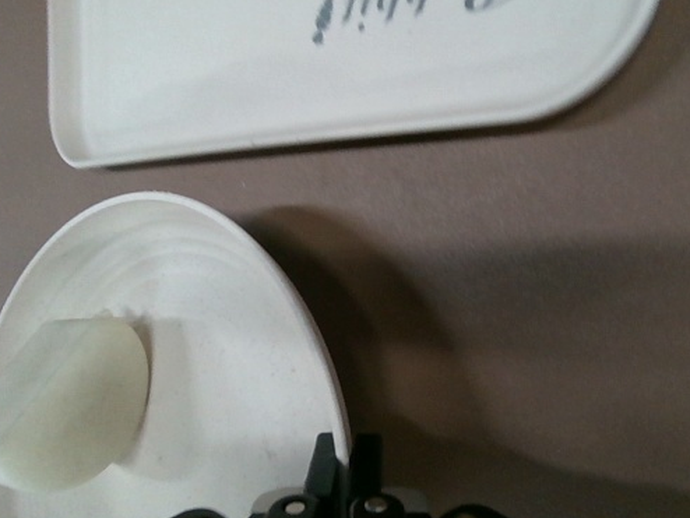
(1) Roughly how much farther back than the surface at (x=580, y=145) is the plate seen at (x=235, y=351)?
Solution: 7 cm
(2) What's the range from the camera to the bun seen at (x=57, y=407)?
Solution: 20 cm
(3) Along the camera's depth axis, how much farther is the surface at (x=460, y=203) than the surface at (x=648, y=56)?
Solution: 3 cm
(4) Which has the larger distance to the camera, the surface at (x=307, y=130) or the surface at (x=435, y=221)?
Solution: the surface at (x=307, y=130)
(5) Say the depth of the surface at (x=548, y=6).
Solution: 13 cm
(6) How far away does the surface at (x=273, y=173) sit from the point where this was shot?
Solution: 21 cm
